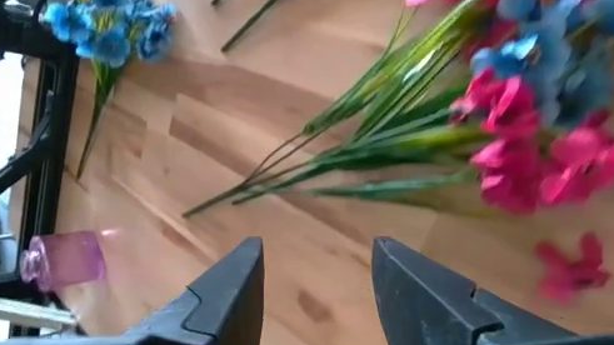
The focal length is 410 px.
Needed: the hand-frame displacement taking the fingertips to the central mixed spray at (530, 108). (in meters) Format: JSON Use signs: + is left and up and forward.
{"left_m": -0.096, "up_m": 0.024, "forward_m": 0.083}
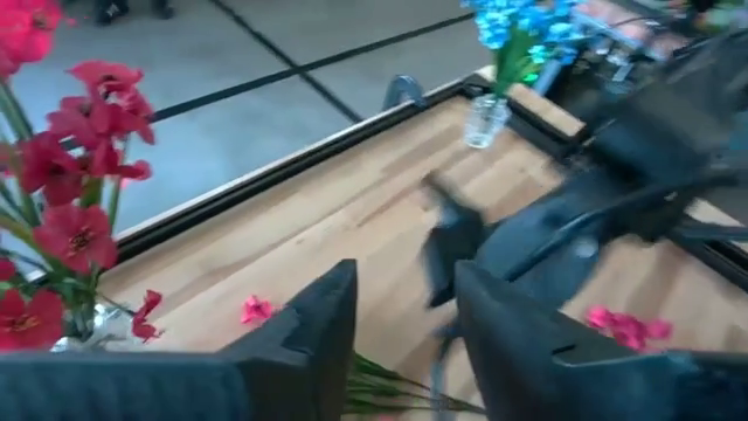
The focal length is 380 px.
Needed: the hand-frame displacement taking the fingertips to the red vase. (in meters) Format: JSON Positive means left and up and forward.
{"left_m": 0.256, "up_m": -0.152, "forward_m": 0.179}
